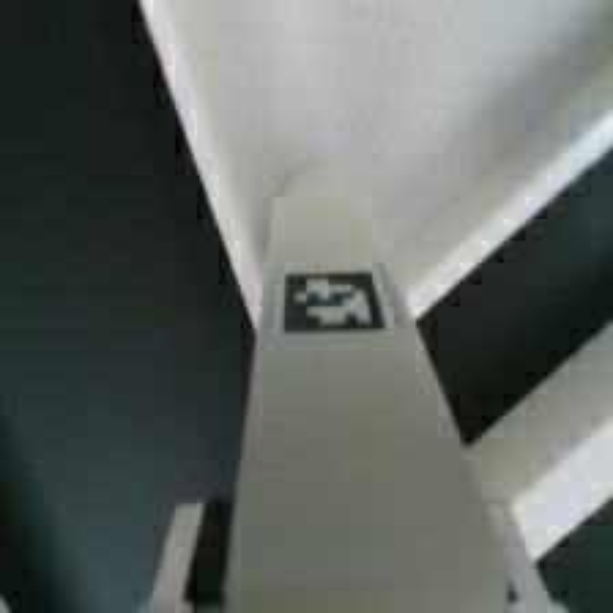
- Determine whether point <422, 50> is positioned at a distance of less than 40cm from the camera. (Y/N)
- Y
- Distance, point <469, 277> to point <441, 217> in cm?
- 2.1cm
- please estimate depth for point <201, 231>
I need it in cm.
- 17.1cm
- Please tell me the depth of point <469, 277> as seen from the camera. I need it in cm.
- 18.3cm
